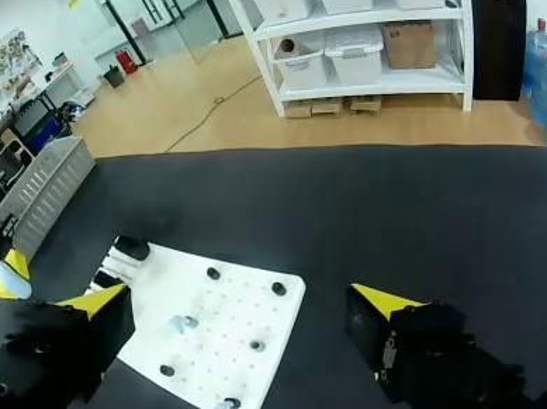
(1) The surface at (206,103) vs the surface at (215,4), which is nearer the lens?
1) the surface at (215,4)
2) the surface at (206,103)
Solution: 2) the surface at (206,103)
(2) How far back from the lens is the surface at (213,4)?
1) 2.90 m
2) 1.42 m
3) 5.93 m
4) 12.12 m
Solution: 1) 2.90 m
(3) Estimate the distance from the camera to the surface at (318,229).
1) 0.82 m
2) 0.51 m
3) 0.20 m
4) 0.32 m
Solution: 4) 0.32 m
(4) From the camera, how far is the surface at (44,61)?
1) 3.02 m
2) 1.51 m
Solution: 1) 3.02 m
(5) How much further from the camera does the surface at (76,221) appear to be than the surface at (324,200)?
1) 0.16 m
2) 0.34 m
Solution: 1) 0.16 m
